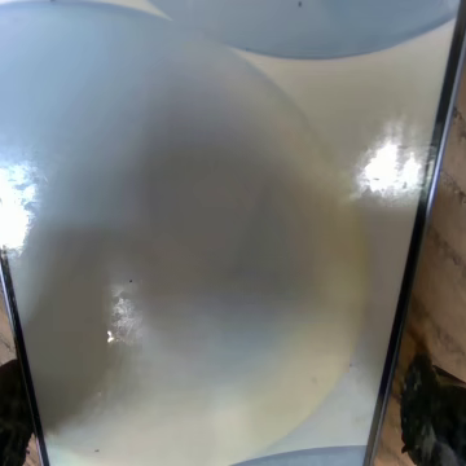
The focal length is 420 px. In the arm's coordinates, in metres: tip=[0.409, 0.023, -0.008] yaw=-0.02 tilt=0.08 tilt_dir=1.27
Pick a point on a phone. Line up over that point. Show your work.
Phone: at (209, 135)
Where the gripper would land: (222, 382)
Offset right in the picture ≈ -0.002 m
Offset up in the picture ≈ 0.056 m
Picture right, in the arm's axes = (cos(yaw), sin(yaw)) = (cos(-0.02), sin(-0.02)) = (1.000, -0.020)
Picture up, in the arm's axes = (-sin(yaw), cos(yaw)) = (0.020, 1.000)
Move = offset right × picture right + offset up × picture up = -0.002 × (1.000, -0.020) + 0.056 × (0.020, 1.000) = (-0.001, 0.056) m
Goal = tip + move = (0.409, 0.023) + (-0.001, 0.056) = (0.408, 0.079) m
Distance to move = √((-0.001)² + 0.056²) = 0.056 m
Lined up already (within 0.02 m)? 0.056 ≥ 0.02, so no
